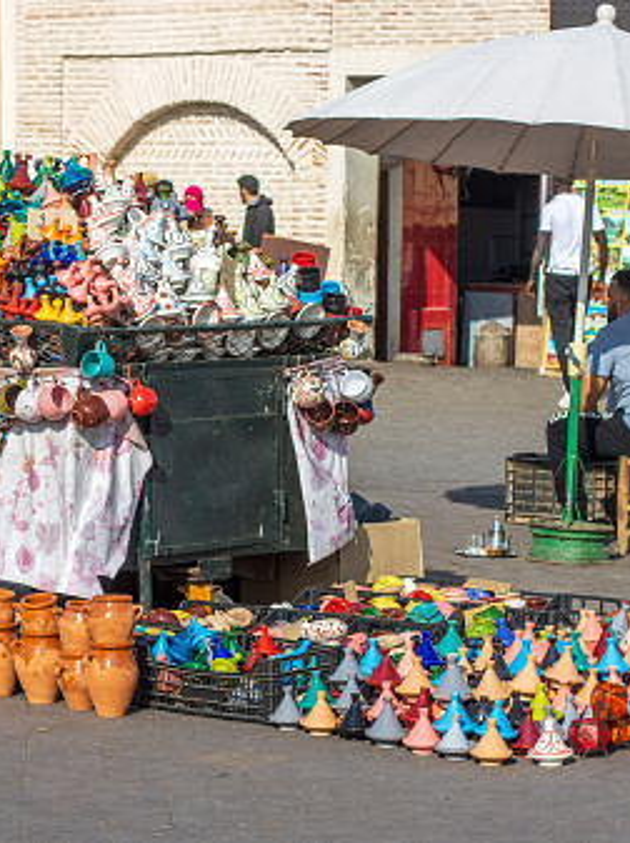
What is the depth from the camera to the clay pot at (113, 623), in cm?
667.2
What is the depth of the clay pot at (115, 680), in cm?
664.1
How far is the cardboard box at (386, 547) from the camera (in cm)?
864.1
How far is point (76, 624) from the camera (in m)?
6.762
